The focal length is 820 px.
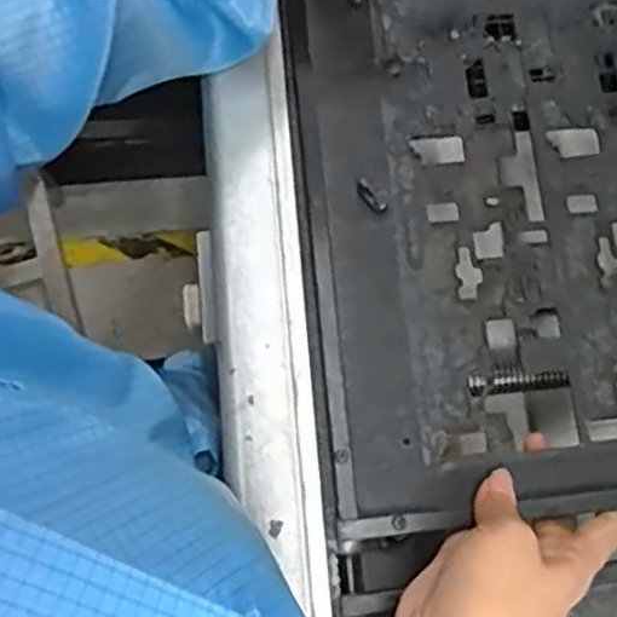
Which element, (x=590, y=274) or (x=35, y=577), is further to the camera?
(x=590, y=274)

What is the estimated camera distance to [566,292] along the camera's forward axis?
44.5 cm

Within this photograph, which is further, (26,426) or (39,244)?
(39,244)

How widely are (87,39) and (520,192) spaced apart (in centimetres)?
24.2

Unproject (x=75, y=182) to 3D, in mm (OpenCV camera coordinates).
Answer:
(-334, -184, 1227)

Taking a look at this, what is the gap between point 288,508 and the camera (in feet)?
1.389

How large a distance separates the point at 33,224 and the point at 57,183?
0.149 metres

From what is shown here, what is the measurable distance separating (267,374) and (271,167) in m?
0.119

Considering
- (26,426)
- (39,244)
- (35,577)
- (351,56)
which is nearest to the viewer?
(35,577)

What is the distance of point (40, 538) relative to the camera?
0.218 metres

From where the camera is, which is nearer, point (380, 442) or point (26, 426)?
point (26, 426)

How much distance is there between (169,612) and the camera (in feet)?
0.759

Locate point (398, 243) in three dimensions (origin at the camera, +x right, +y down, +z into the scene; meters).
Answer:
(0.050, -0.036, 0.451)

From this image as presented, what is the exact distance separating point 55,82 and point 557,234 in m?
0.275

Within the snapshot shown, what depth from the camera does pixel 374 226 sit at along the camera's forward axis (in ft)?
1.476

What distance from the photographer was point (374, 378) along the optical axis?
434 mm

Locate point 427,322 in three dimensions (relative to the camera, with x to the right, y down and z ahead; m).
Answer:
(0.065, 0.007, 0.441)

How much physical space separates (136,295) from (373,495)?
856 mm

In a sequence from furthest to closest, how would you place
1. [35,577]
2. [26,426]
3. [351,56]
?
[351,56]
[26,426]
[35,577]

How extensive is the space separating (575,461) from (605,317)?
0.267 ft

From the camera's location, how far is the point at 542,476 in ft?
1.376

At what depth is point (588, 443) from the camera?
1.401 ft

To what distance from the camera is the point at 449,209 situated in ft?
1.505
